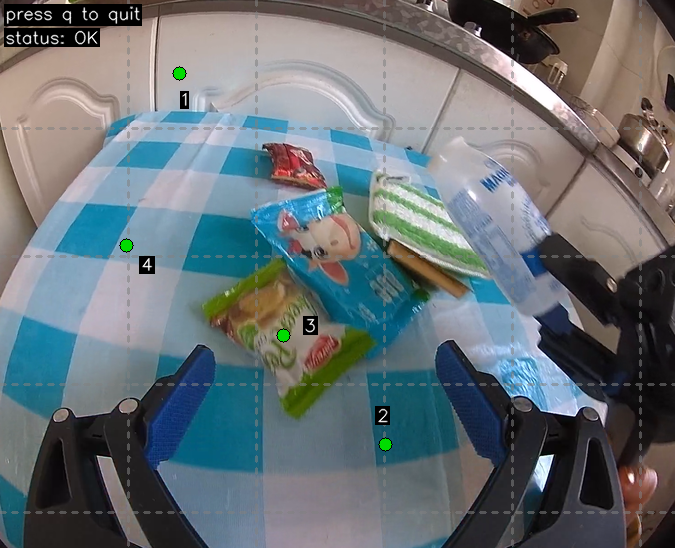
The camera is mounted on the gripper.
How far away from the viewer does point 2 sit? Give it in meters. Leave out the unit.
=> 0.127
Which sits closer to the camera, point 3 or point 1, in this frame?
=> point 3
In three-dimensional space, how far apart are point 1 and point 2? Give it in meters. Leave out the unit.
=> 0.437
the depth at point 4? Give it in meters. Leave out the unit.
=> 0.150
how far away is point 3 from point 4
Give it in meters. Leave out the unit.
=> 0.131
